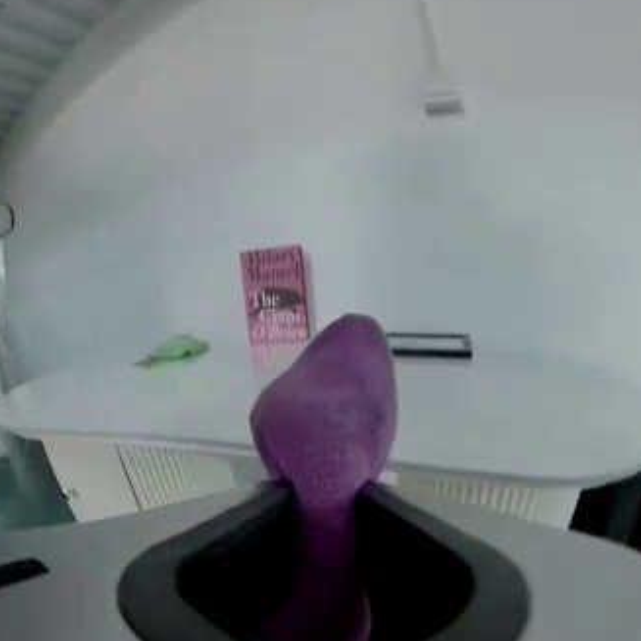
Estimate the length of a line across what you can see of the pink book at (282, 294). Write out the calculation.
True size ≈ 15.9 cm
Opposite edges: (245, 297), (306, 293)
Apparent size = sqrt((306 - 245)^2 + (297 - 293)^2) = 61 px
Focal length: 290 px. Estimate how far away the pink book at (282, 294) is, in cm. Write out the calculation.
Depth = focal length * true size / apparent size = 290 * 15.9 / 61 = 75.6 cm
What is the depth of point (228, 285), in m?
0.854
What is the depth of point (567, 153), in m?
0.489
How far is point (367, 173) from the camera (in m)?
0.660
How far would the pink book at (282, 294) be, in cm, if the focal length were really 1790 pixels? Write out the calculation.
Depth = focal length * true size / apparent size = 1790 * 15.9 / 61 = 466.6 cm
